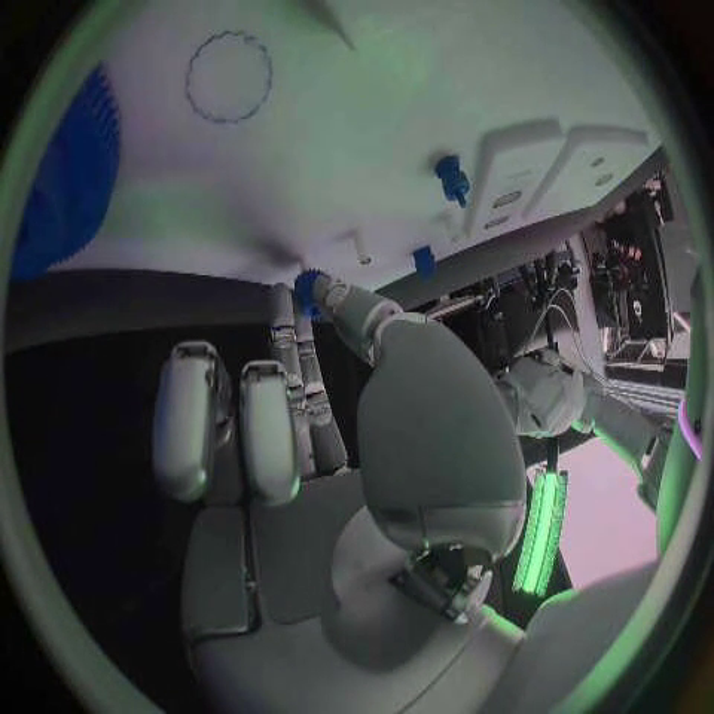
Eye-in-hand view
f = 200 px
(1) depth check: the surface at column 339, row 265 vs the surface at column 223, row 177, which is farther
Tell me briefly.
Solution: The surface at column 339, row 265, I'd say.
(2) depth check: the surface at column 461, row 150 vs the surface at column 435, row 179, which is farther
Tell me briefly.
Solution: The surface at column 435, row 179, I'd say.
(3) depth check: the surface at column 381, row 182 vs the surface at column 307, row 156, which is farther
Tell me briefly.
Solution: The surface at column 381, row 182, I'd say.
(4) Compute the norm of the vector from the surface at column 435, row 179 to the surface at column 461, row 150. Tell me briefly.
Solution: Around 0.9 inches, point to point.
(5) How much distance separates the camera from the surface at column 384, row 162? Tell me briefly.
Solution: Roughly 3.2 inches from the viewpoint.
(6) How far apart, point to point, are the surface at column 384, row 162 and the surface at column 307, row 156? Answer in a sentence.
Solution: I'd say 1.5 inches.
